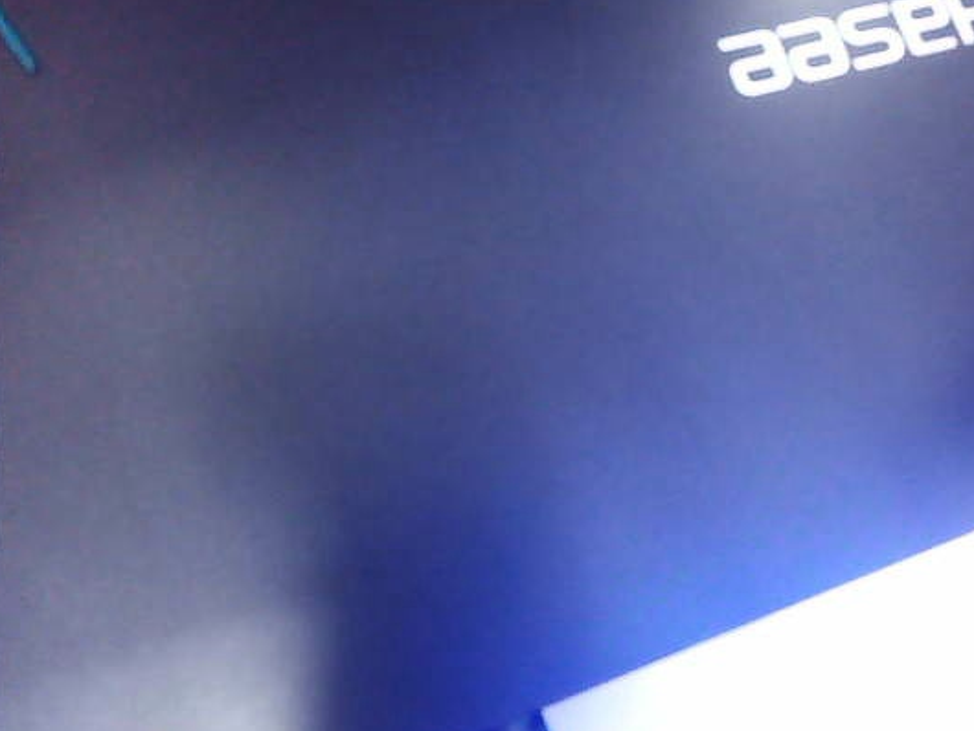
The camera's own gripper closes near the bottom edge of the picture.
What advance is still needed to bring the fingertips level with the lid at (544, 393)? 1.4 in
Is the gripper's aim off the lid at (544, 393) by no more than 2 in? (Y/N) Y
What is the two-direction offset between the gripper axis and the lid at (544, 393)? right by 0.1 in and up by 0.8 in
